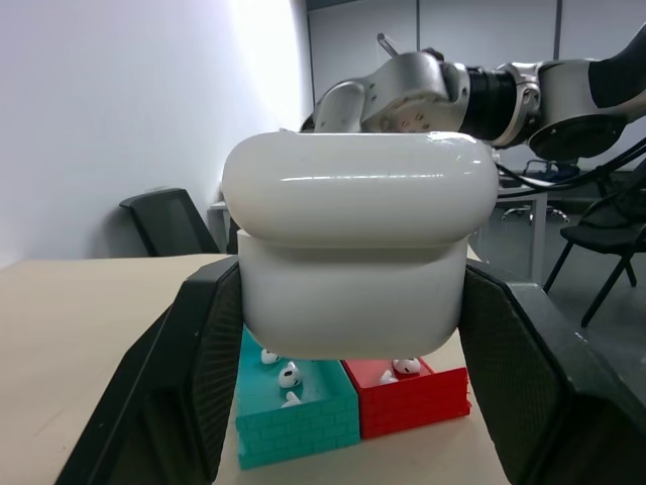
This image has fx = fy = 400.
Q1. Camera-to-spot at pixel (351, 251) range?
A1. Depth: 8.1 centimeters.

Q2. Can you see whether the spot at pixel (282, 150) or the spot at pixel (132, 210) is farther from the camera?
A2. The spot at pixel (132, 210) is further away.

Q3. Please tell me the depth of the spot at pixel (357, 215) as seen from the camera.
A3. Looks like 7.4 centimeters.

